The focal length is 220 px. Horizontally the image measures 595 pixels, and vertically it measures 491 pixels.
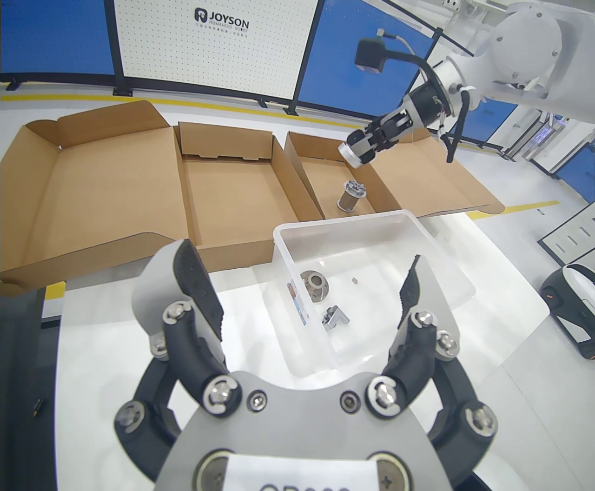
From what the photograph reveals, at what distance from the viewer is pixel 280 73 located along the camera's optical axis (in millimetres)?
1717

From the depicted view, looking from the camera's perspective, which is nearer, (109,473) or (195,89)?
(109,473)

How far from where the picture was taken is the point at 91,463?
19.3 centimetres

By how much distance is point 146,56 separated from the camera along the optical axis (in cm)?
142.8

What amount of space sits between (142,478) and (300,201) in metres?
0.45

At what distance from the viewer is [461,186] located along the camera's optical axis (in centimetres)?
56.4

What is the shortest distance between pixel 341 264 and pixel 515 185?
3.10 metres

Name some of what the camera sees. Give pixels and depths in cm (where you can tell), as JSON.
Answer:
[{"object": "clear bin", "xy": [345, 222]}, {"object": "mesh cylinder", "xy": [353, 197]}, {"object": "flanged hub", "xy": [315, 283], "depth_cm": 37.8}, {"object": "small bracket", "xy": [335, 317], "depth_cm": 34.9}]

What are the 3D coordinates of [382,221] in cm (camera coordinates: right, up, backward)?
(17.1, 4.8, -41.6)

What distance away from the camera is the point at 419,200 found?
524mm

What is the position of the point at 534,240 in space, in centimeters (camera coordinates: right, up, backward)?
(198.1, 5.4, -167.1)

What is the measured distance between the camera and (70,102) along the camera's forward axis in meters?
1.39

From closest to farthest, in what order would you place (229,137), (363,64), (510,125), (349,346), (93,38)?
(363,64) → (349,346) → (229,137) → (93,38) → (510,125)

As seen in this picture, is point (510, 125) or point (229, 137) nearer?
point (229, 137)

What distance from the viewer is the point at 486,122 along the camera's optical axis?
2.88 metres

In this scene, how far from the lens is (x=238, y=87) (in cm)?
171.7

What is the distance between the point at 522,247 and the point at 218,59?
2.66 meters

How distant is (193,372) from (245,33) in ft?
6.89
